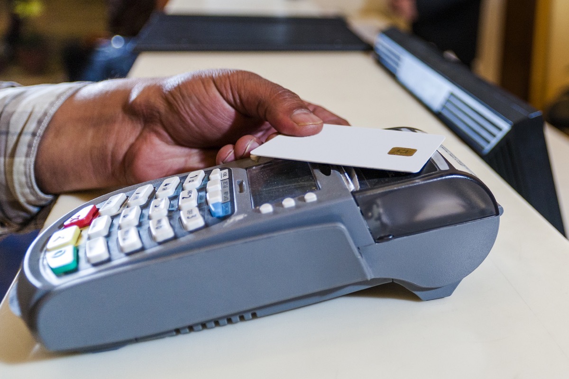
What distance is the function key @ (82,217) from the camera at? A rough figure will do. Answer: 27 centimetres.
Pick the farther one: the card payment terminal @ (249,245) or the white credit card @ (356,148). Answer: The white credit card.
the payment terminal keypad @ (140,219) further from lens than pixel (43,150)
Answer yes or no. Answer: No.
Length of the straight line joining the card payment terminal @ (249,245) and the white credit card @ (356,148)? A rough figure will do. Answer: 7 centimetres.
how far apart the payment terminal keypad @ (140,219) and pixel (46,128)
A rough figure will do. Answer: 14 centimetres.
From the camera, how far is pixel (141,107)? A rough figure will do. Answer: 37 centimetres.
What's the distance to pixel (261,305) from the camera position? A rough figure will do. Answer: 26 centimetres.
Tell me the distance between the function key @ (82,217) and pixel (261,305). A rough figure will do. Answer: 8 centimetres.
